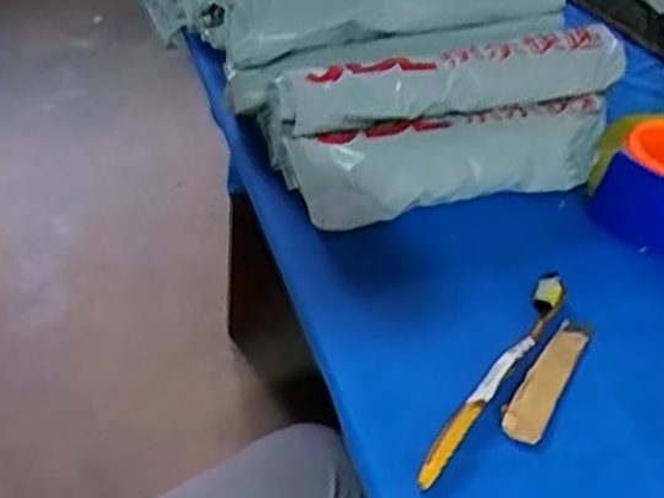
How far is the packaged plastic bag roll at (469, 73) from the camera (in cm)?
56.6
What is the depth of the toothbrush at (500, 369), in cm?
46.0
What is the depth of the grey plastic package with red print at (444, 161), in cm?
56.6
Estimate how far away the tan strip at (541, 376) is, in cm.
46.7
